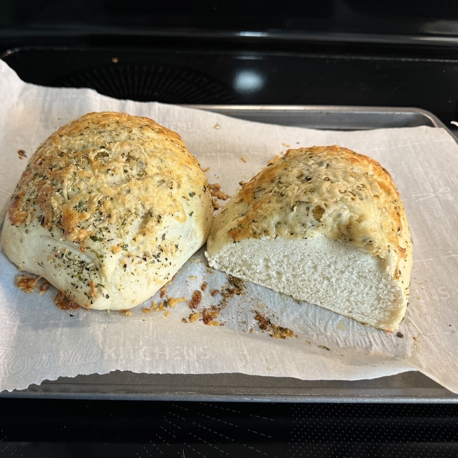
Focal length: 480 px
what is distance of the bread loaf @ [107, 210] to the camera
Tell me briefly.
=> Its depth is about 362 mm.
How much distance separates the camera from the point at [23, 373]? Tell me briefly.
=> That's 344 mm.
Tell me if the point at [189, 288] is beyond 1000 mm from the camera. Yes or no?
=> no
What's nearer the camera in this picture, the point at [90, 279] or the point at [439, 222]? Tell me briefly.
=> The point at [90, 279], by the look of it.
